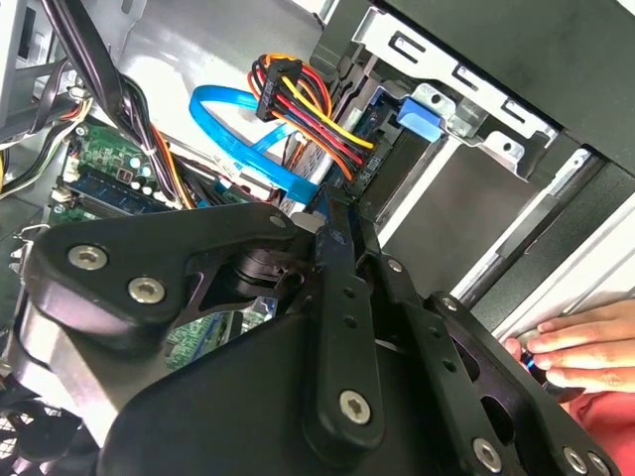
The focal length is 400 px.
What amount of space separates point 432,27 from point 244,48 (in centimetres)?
19.3

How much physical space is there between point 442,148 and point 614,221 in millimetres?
297

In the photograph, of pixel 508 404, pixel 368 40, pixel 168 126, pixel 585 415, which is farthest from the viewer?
pixel 585 415

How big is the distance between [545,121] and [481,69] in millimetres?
32

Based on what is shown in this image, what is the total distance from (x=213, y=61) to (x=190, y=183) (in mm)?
95

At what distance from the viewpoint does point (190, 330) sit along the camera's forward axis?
15.07 inches

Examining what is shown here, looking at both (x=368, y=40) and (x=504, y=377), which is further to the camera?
(x=368, y=40)

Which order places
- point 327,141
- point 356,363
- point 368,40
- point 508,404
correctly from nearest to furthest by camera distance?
point 356,363 → point 508,404 → point 368,40 → point 327,141

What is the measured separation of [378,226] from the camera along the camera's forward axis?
0.177 meters

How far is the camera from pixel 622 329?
1.189 feet

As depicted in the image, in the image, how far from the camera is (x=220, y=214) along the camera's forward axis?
9.9 centimetres

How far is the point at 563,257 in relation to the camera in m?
0.161

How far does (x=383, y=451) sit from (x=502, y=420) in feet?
0.140

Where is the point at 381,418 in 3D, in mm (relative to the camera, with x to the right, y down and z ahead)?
(11, 30, 63)

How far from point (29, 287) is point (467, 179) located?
223 millimetres

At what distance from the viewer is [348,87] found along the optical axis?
20.8 cm

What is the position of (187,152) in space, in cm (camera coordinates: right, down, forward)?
(-10.2, -6.6, 31.0)

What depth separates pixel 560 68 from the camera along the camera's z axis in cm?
12.6

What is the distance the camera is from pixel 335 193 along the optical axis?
15.0cm

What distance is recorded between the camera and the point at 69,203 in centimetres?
29.9

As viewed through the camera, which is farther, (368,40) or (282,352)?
(368,40)

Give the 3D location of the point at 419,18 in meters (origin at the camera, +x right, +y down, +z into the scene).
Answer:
(0.031, -0.066, 0.119)

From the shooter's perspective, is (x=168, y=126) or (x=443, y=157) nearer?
(x=443, y=157)
